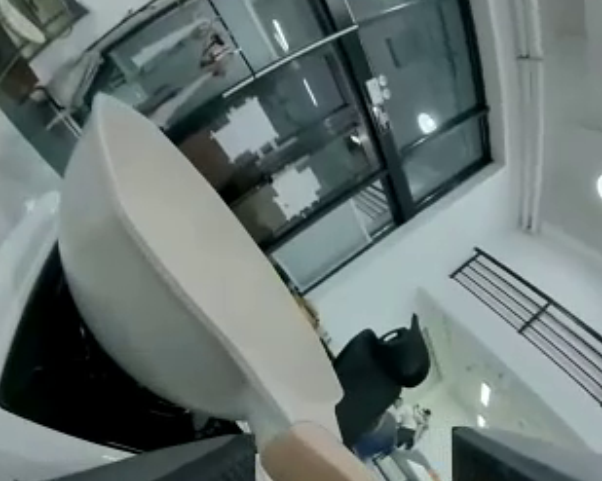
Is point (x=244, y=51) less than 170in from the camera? Yes
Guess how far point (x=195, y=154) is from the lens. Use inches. 105.4in
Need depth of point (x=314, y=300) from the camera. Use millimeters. 3628mm
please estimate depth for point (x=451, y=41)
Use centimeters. 301.6cm
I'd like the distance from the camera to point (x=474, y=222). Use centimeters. 404.7cm
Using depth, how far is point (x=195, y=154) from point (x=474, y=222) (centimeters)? 386.6cm
